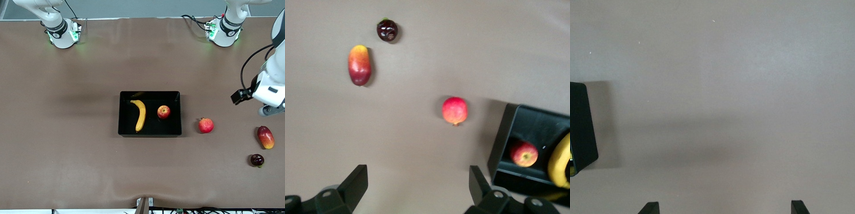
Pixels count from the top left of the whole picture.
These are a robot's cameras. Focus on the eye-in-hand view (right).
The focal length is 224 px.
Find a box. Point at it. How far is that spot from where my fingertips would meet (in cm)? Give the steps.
Where the fingertips would meet: pixel (725, 204), depth ≈ 16.4 cm
Box: pixel (580, 123), depth ≈ 57.4 cm
Ahead = object depth - fingertip depth = 57.4 - 16.4 = 41.0 cm
Right of the fingertips ≈ -40.4 cm
Down from the fingertips ≈ -6.1 cm
Straight-line distance = √(ahead² + right² + down²) = √(41.0² + (-40.4)² + (-6.1)²) = 57.9 cm
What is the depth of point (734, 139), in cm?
63.4
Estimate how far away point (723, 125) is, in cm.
62.8
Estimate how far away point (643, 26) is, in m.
0.585
